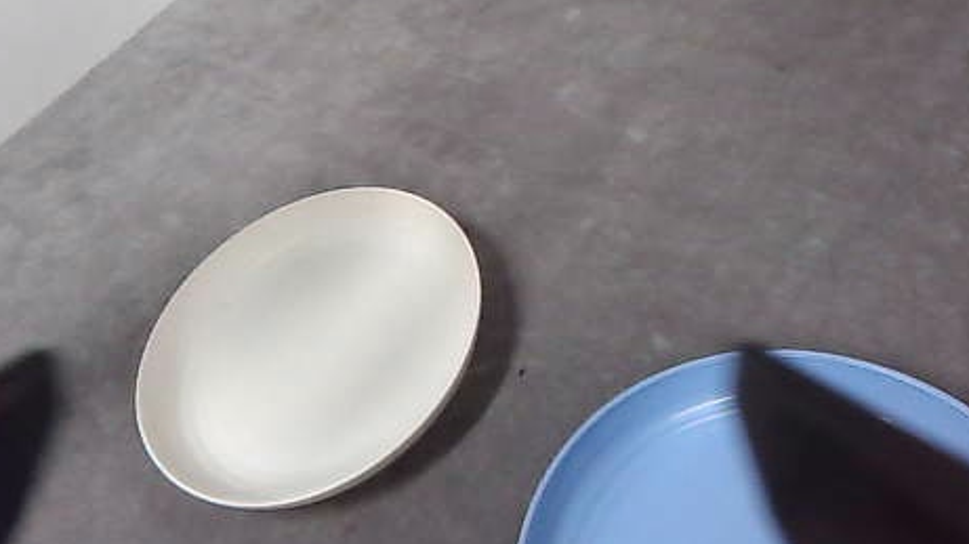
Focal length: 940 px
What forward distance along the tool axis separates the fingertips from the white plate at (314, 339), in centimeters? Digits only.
35.2
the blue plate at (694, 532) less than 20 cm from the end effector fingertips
no
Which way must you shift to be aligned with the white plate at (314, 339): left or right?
left
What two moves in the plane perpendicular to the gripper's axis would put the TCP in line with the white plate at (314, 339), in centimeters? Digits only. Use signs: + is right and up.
(-4.6, -22.0)
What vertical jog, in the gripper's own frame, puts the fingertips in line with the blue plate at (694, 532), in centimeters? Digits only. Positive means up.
-20.8
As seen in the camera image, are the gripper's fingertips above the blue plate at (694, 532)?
yes
